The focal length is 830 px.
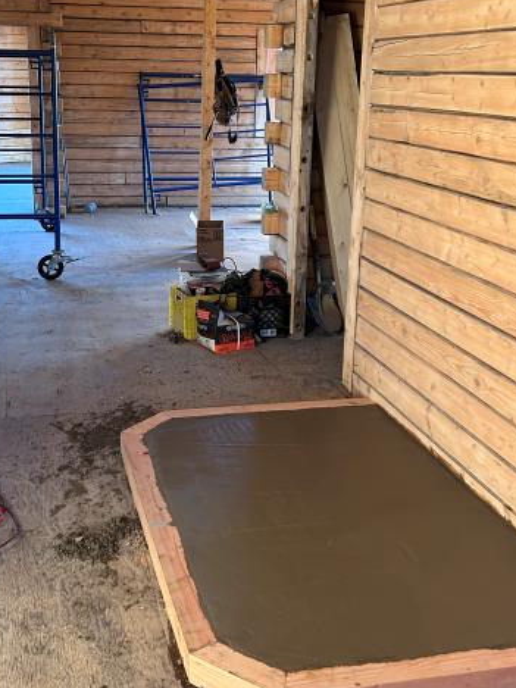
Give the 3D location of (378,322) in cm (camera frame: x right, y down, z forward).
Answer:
(59, -11, 408)

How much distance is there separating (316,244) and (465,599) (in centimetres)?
334

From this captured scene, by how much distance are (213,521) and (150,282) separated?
408 cm

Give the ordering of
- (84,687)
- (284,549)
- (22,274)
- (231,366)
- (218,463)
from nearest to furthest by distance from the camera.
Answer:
(84,687) < (284,549) < (218,463) < (231,366) < (22,274)

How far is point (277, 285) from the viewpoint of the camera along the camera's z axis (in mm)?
5491

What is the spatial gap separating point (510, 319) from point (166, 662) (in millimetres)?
1567

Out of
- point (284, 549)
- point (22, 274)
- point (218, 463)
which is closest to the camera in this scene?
point (284, 549)

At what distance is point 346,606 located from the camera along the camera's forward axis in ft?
8.47

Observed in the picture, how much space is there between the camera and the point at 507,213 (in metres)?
2.86

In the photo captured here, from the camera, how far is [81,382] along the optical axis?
15.0 ft

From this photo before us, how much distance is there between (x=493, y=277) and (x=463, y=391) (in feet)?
1.65

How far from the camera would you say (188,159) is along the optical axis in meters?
10.6

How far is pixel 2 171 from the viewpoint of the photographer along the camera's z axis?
45.5 ft

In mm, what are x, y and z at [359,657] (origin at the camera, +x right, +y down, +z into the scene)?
(273, 850, 2364)

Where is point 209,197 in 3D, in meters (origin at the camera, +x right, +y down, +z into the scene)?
(-0.46, -1.40, 7.79)

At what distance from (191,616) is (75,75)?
8.72 metres

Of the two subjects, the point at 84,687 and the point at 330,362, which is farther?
the point at 330,362

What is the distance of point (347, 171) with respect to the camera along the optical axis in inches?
204

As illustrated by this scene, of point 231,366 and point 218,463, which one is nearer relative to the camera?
point 218,463

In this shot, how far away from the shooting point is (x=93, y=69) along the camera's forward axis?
993 cm

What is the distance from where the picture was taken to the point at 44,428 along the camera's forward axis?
400 cm

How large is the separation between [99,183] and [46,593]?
8.21m

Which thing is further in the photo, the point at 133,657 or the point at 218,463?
the point at 218,463
